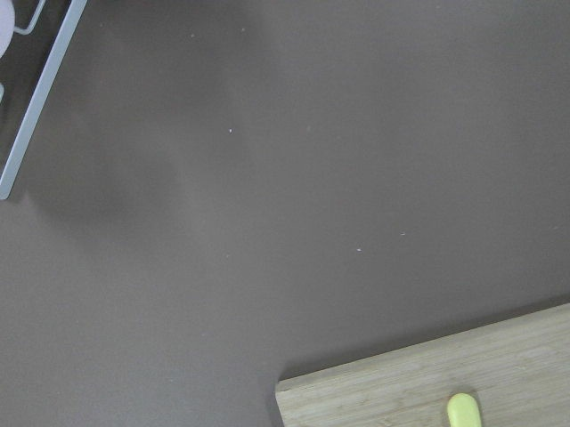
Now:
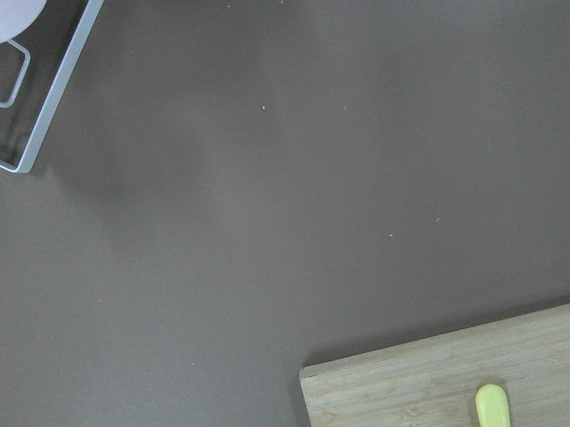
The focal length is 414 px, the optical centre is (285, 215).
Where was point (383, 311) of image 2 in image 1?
[355, 324]
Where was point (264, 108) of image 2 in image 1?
[231, 129]
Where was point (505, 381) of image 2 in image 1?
[476, 389]
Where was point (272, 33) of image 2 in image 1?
[236, 57]
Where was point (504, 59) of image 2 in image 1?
[463, 73]
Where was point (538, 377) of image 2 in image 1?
[508, 385]
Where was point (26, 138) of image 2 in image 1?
[2, 166]
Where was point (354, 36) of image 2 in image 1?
[316, 57]
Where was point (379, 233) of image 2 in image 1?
[348, 247]
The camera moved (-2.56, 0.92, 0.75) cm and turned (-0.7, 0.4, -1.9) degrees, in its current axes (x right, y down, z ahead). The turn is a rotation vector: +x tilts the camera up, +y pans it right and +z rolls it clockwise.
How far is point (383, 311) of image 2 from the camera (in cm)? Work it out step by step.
Match in image 1: (355, 324)
Lens distortion: small
Corrected for the turn = (355, 324) rotated by (0.7, -0.4, 1.9) degrees = (348, 321)
Parallax in x = 348 - 383 = -35 px
Pixels from centre = 348 - 285 = 63 px
Depth = (focal length × move right - pixels from centre × move ahead) / parallax = (414 × (-2.56) - 63 × 0.75) / (-35) = (-1059.84 - 47.25) / (-35) = -1107.09 / (-35) = 31.6 cm
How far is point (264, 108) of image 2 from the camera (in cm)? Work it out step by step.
Match in image 1: (231, 129)
Lens distortion: small
Corrected for the turn = (231, 129) rotated by (0.7, -0.4, 1.9) degrees = (231, 122)
Parallax in x = 231 - 264 = -33 px
Pixels from centre = 231 - 285 = -54 px
Depth = (focal length × move right - pixels from centre × move ahead) / parallax = (414 × (-2.56) - (-54) × 0.75) / (-33) = (-1059.84 - (-40.5)) / (-33) = -1019.34 / (-33) = 30.9 cm
